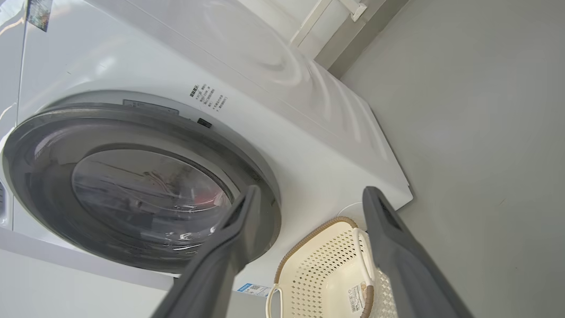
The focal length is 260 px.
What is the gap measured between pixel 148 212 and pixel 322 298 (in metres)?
0.49

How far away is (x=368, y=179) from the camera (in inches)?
19.93

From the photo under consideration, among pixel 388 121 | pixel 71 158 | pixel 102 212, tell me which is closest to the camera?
pixel 71 158

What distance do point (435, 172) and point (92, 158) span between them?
67.7cm

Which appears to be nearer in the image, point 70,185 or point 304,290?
point 70,185

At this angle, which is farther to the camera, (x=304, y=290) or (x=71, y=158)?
(x=304, y=290)

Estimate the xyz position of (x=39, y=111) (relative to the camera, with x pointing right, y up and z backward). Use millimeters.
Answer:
(-366, 72, -412)

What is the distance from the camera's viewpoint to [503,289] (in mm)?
359

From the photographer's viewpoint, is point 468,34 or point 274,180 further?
point 468,34

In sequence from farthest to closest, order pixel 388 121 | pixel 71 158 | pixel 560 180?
1. pixel 388 121
2. pixel 71 158
3. pixel 560 180

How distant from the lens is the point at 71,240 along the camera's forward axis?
1.767ft

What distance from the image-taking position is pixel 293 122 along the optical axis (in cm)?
43.1

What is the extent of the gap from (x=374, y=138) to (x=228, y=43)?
0.41m

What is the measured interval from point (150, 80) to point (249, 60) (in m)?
0.18

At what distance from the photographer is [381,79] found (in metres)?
0.94

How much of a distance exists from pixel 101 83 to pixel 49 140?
0.13 metres

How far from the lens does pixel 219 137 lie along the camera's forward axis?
40.2cm

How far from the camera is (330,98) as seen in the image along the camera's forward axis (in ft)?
2.11

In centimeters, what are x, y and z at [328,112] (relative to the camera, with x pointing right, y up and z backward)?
(9.9, 10.1, -56.9)

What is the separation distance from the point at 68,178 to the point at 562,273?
2.613 feet

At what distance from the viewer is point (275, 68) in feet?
1.78

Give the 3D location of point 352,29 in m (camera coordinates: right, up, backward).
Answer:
(0.309, 0.570, -1.159)

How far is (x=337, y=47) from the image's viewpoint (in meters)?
1.22
